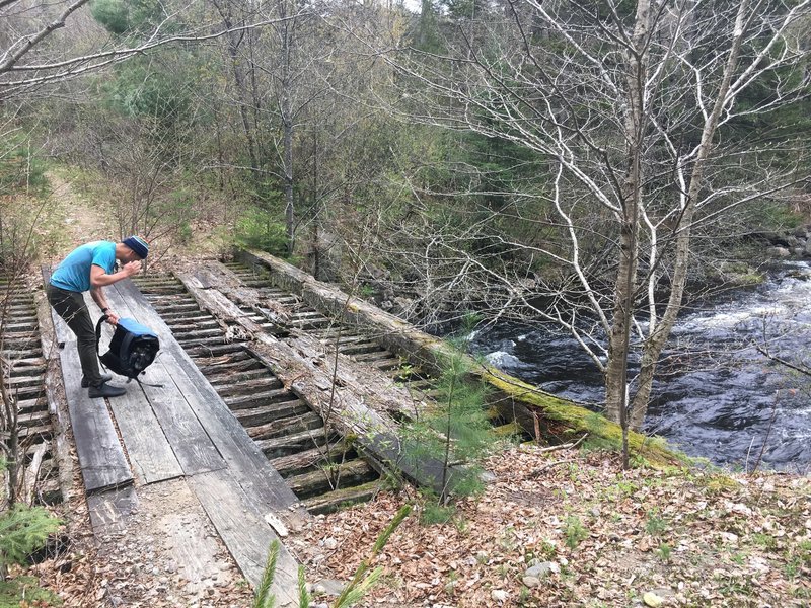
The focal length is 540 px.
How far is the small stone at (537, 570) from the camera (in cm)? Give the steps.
Endpoints: (524, 575), (550, 562)
Physical size ≈ 19.5 cm
Size in the image = sqrt((550 - 524)^2 + (575 - 562)^2) = 29 px
Distance = focal length * physical size / size in the image = 540 * 19.5 / 29 = 363.1 cm
